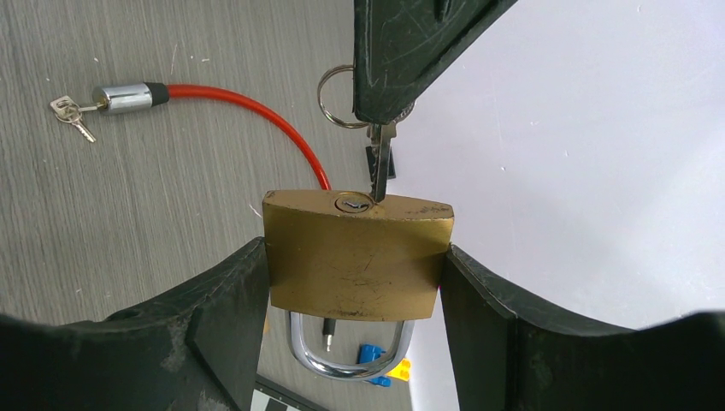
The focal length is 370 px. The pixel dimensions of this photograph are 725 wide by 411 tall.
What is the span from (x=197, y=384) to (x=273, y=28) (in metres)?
0.549

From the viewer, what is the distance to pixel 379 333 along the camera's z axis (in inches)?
27.10

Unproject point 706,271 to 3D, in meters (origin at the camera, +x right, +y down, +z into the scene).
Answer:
(0.498, 0.094, 0.533)

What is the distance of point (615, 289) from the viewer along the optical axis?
0.586 m

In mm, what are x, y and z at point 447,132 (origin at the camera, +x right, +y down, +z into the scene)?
(157, -141, 700)

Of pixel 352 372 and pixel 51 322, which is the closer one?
pixel 352 372

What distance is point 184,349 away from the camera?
0.072 m

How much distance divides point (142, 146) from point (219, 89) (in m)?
0.116

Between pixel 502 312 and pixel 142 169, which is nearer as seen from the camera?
pixel 502 312

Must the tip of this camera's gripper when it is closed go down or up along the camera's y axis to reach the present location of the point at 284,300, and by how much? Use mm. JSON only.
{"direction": "down", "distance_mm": 18}

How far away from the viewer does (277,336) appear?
478mm

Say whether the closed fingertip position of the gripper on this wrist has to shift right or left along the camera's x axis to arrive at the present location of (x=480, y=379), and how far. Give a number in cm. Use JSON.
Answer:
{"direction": "right", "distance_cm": 3.3}

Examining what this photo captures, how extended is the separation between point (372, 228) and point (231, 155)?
0.369 meters

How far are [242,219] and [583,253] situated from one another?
1.755 ft

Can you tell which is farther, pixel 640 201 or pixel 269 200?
pixel 640 201

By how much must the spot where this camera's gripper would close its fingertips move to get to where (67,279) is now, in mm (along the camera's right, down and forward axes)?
(-238, 42, 147)

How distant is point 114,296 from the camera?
32.5cm

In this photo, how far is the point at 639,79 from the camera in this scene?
54.7 centimetres

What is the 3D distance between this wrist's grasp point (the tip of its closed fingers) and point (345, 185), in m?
0.501

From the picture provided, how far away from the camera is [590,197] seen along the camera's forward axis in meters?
0.591

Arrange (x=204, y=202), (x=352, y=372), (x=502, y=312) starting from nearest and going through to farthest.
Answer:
(x=502, y=312), (x=352, y=372), (x=204, y=202)

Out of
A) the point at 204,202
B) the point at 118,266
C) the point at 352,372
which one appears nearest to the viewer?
the point at 352,372

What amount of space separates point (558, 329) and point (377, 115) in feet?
0.253

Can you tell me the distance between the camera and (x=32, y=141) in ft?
0.945

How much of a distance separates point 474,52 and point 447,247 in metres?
0.626

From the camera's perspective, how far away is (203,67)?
427 millimetres

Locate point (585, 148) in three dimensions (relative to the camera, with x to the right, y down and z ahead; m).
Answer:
(0.354, -0.093, 0.588)
